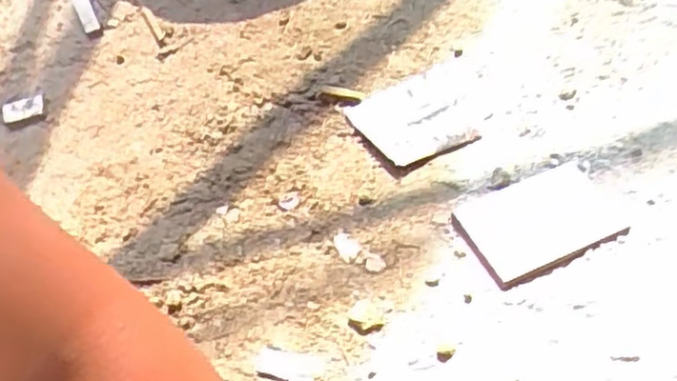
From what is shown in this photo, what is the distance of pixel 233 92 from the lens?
2.198 feet

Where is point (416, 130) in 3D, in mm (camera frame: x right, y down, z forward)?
(66, -51, 608)

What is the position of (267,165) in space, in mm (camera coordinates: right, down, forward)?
(-60, -21, 607)

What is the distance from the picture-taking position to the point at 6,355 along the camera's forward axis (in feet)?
0.636

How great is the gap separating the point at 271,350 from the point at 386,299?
8.8 centimetres

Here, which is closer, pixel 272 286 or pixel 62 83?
pixel 272 286

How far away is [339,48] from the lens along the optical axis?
706 mm

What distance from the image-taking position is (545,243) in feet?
1.705

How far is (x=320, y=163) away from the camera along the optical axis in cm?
60.4

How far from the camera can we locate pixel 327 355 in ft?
1.584

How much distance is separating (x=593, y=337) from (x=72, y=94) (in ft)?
1.718

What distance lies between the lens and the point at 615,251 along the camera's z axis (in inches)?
20.34

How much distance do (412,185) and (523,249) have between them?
105 millimetres

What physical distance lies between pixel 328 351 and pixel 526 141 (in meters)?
0.249

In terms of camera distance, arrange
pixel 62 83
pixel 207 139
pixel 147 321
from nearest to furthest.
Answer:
1. pixel 147 321
2. pixel 207 139
3. pixel 62 83

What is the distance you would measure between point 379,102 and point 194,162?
0.561 ft

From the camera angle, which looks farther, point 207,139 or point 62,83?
point 62,83

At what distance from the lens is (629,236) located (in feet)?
1.719

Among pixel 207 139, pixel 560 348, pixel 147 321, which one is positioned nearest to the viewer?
pixel 147 321

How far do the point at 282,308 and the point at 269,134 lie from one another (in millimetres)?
180

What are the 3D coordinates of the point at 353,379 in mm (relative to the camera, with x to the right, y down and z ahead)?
(10, 124, 469)

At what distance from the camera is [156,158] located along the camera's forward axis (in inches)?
24.68
